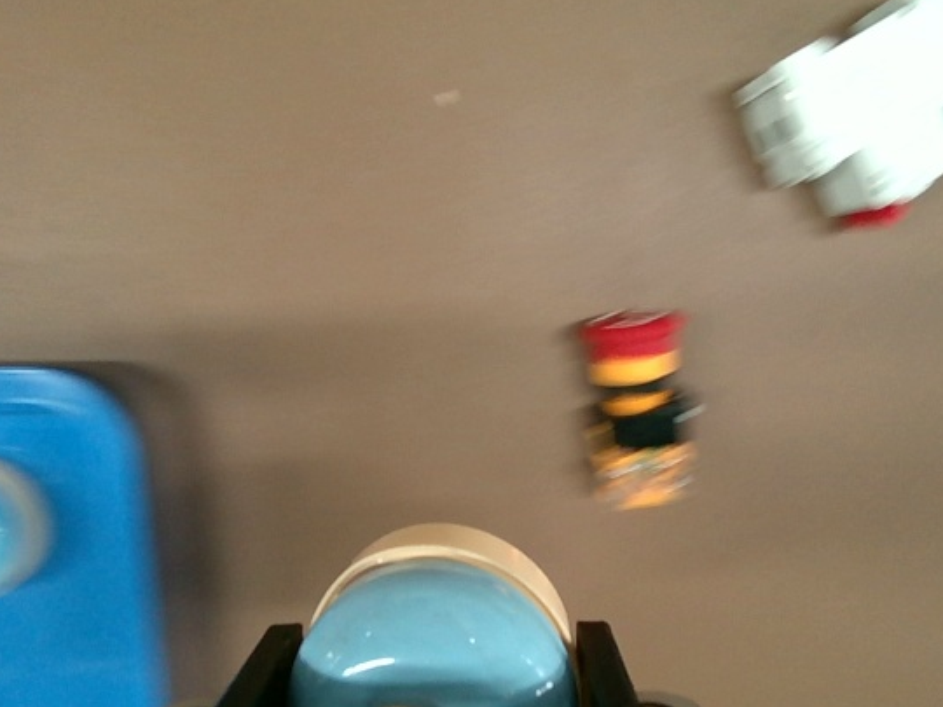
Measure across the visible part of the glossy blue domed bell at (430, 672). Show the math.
True size: about 5.4 cm
Edge pixels: (294, 672), (575, 672)
Size in pixels = 575 - 294 = 281 px
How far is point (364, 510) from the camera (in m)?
0.304
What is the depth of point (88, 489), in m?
0.296
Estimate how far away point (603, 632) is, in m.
0.145
